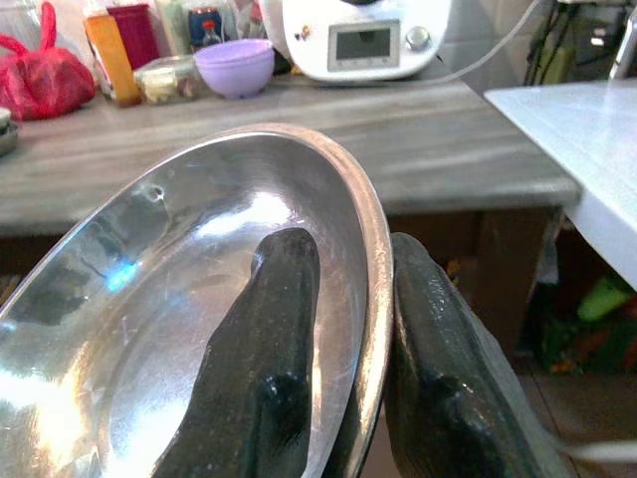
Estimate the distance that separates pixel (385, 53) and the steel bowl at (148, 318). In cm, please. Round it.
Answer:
62cm.
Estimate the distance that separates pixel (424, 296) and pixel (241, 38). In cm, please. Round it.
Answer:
94cm.
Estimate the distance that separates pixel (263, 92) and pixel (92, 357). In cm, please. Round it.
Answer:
65cm.
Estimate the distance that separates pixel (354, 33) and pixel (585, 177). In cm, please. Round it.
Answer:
46cm.
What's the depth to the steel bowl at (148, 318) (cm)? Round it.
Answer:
17cm.
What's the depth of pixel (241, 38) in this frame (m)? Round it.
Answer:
0.88m.
